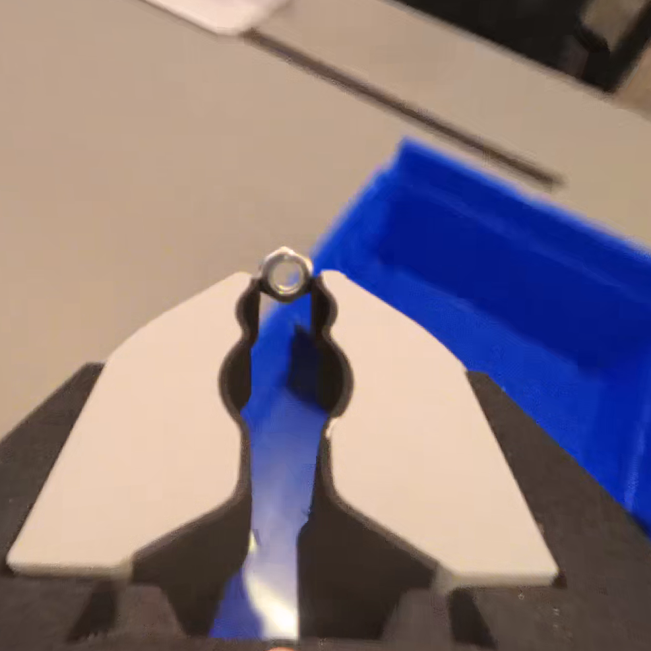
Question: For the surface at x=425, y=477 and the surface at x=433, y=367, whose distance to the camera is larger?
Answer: the surface at x=433, y=367

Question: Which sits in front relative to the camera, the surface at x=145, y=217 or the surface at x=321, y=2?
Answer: the surface at x=145, y=217

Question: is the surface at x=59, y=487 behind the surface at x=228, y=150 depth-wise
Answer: no

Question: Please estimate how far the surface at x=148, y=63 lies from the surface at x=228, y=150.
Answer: approximately 13.3 centimeters

